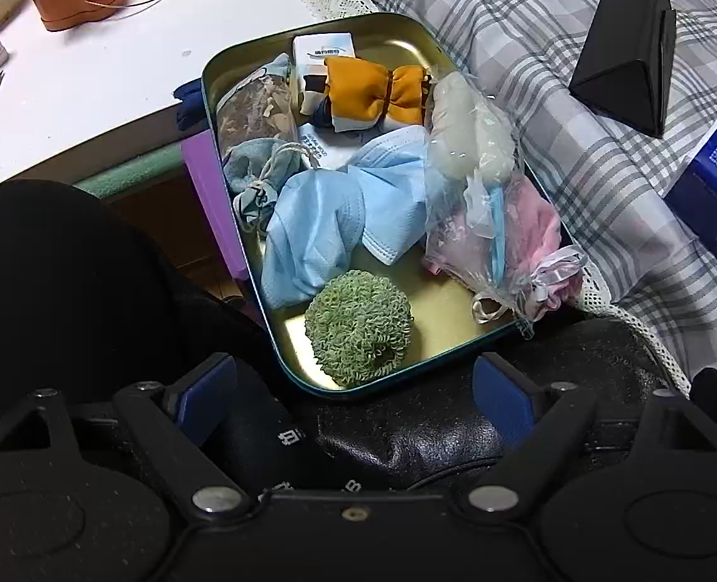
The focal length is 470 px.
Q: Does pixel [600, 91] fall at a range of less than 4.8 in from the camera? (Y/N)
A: N
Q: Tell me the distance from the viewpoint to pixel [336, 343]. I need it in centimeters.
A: 25.0 cm
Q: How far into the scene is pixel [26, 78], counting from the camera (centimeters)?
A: 41.8 cm
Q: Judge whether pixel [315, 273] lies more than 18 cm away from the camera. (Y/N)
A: Y
